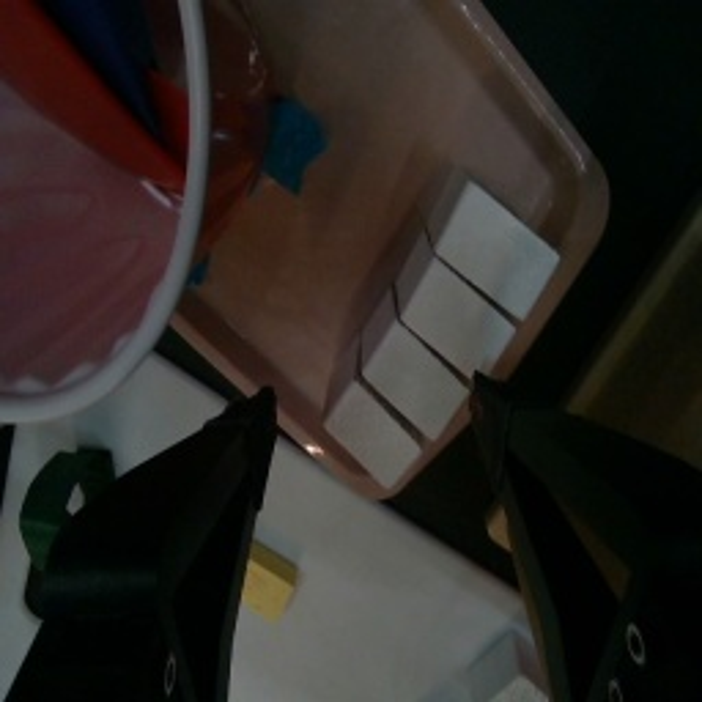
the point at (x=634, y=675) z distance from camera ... 7.5 centimetres
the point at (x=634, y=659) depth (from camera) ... 7.5 centimetres
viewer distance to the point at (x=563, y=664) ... 9.9 centimetres
